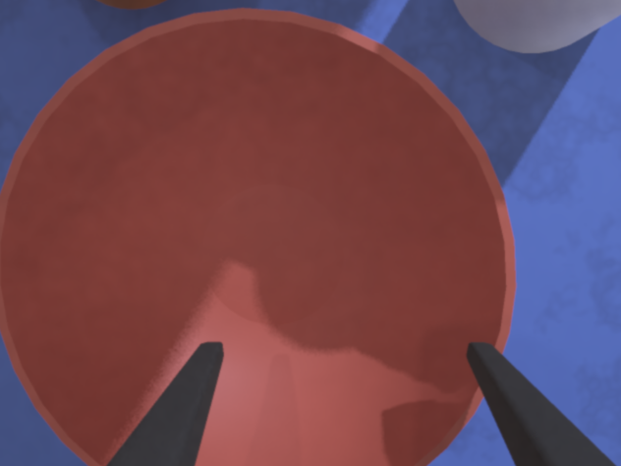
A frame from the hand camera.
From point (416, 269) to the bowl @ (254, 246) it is 7.3 centimetres.
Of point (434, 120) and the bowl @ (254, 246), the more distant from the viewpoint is the bowl @ (254, 246).
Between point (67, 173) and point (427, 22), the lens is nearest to point (67, 173).
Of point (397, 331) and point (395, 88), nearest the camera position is point (395, 88).
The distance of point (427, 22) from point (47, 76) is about 17.4 centimetres.
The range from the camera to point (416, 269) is 16.2 centimetres.
